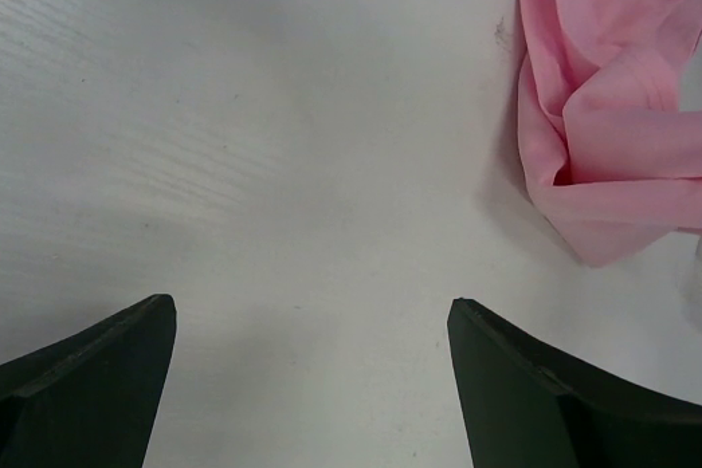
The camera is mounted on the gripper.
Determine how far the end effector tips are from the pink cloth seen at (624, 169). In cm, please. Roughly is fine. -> Approx. 21 centimeters.
